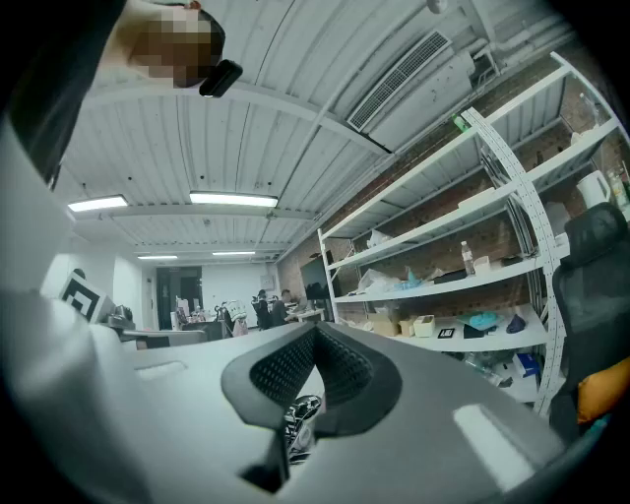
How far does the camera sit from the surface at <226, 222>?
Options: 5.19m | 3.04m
3.04m
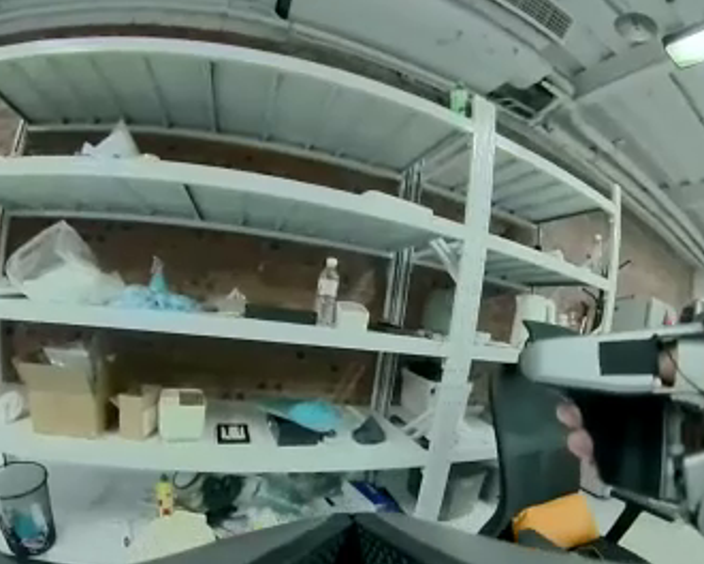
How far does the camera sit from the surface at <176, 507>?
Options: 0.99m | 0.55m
0.99m
